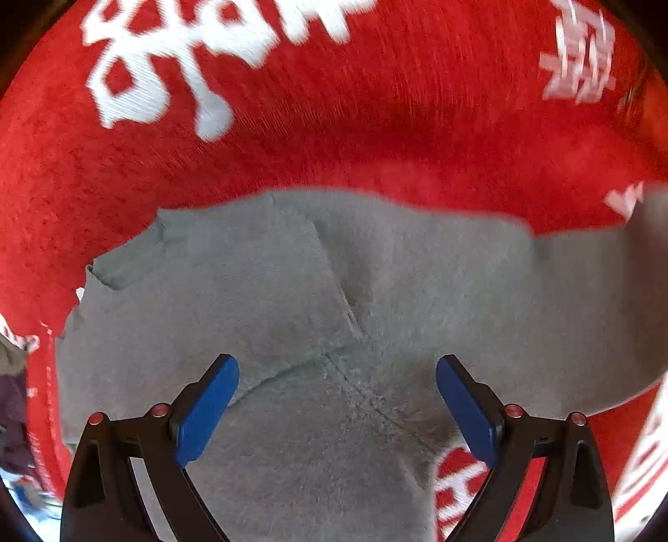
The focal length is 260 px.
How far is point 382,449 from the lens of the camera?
11.6 cm

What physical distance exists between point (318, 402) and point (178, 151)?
0.205 meters

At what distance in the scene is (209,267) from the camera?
7.23 inches

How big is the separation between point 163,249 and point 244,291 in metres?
0.117

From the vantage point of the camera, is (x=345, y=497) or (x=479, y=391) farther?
(x=345, y=497)

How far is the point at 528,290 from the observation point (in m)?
0.139

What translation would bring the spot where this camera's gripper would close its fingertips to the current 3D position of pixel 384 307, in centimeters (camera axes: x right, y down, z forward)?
(3.0, -1.8, 1.6)

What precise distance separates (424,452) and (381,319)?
0.084 m

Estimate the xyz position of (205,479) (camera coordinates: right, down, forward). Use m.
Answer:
(-0.088, 0.138, 0.116)

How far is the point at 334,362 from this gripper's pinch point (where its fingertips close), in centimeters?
1.7

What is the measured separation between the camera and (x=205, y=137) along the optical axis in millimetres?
150

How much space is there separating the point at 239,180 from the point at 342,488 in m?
0.240

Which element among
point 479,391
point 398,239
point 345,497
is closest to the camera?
point 479,391

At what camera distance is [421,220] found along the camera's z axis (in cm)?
16.5

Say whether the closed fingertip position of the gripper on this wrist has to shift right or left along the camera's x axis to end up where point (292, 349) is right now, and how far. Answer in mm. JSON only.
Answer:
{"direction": "left", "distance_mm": 25}

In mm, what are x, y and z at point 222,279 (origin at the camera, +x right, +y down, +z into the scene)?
(-83, 0, 177)

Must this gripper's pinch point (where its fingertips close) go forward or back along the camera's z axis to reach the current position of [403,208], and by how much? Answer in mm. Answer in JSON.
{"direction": "forward", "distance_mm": 40}

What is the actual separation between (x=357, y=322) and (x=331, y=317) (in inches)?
0.62

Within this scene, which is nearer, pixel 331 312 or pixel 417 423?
pixel 417 423

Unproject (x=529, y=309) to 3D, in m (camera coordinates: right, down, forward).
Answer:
(0.134, 0.020, 0.134)

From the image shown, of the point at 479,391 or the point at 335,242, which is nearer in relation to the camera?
the point at 479,391

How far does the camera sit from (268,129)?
0.162 metres

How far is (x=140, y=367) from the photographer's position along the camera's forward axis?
16.6 cm

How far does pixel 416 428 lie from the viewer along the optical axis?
0.386 ft

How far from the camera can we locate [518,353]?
124mm

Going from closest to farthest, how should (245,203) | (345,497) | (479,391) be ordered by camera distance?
(479,391) < (345,497) < (245,203)
